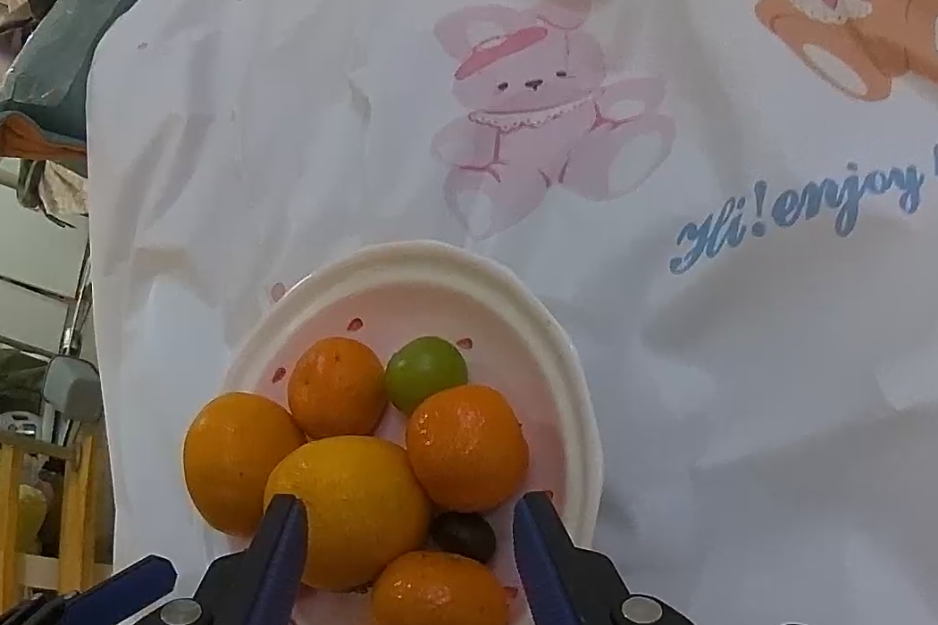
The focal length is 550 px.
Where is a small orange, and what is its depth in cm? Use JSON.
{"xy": [466, 445], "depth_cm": 17.0}
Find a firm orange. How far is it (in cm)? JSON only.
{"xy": [233, 445], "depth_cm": 20.9}
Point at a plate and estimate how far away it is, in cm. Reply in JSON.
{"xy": [387, 295], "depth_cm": 23.3}
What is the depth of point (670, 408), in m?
0.160
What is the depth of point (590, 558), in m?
0.094
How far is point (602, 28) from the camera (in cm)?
20.5
